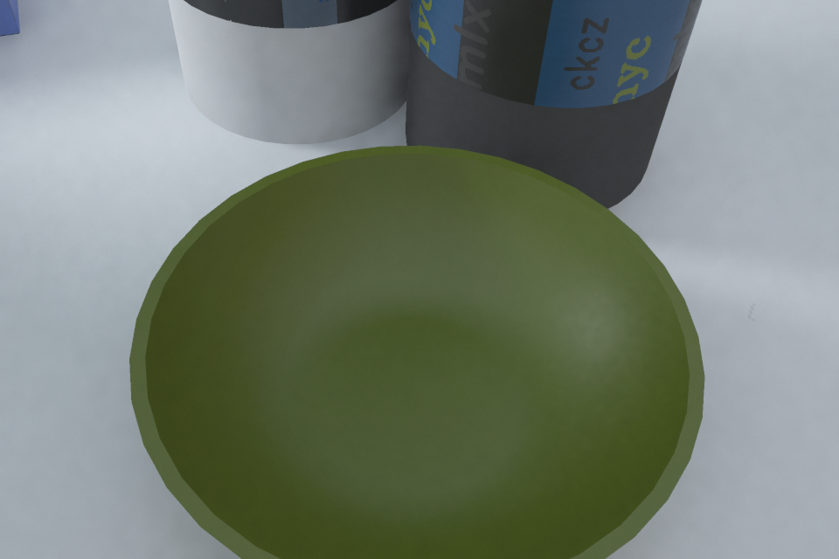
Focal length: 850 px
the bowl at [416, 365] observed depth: 200 mm.
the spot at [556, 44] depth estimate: 196 mm.
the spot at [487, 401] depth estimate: 195 mm.
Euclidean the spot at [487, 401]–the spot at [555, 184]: 55 mm.
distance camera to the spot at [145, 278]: 220 mm.
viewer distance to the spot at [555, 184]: 204 mm.
